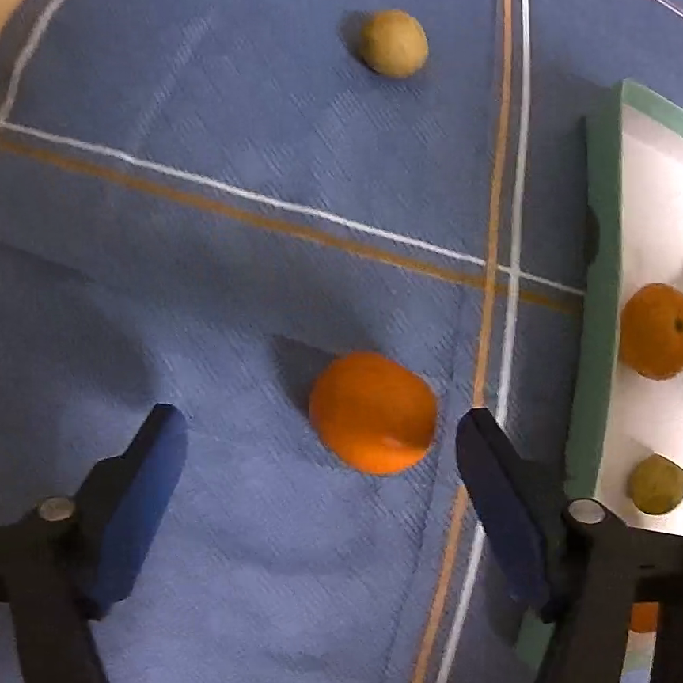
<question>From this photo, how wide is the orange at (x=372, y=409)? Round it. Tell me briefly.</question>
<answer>To fit around the orange at (x=372, y=409), the fingers should spread 4cm.</answer>
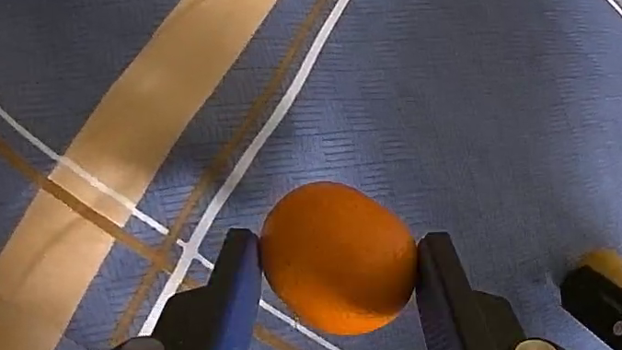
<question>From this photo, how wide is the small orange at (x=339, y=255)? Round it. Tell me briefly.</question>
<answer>To fit around the small orange at (x=339, y=255), the fingers should spread 3cm.</answer>
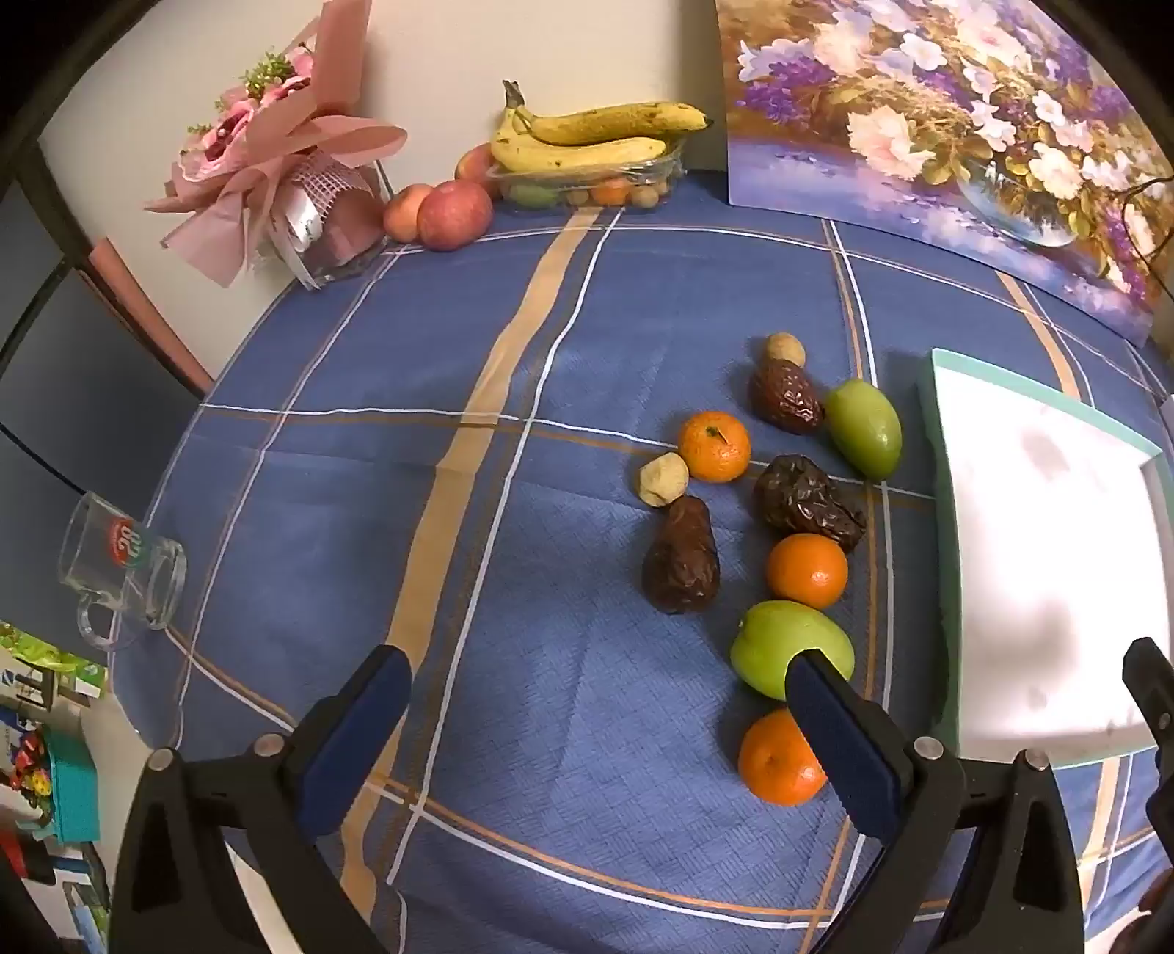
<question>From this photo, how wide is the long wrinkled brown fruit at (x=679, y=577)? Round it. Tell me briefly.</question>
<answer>To fit around the long wrinkled brown fruit at (x=679, y=577), the fingers should spread 3cm.</answer>
